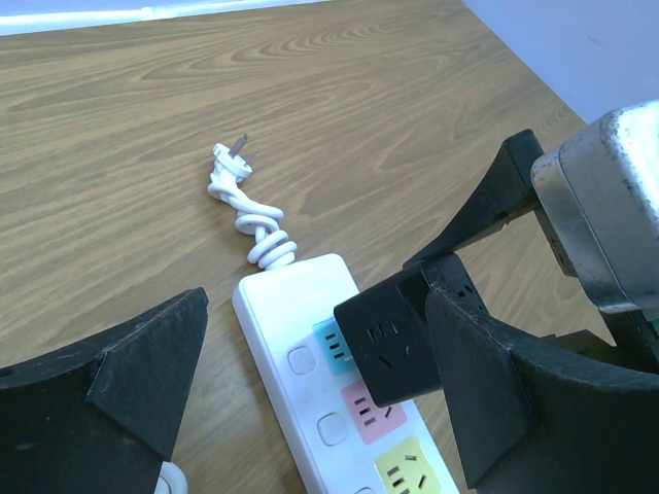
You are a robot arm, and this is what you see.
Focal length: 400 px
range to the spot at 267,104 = 37.3 centimetres
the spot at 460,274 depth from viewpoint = 22.4 centimetres
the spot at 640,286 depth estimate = 8.3 centimetres
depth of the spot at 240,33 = 40.8 centimetres
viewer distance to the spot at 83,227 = 25.4 centimetres
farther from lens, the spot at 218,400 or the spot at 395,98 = the spot at 395,98
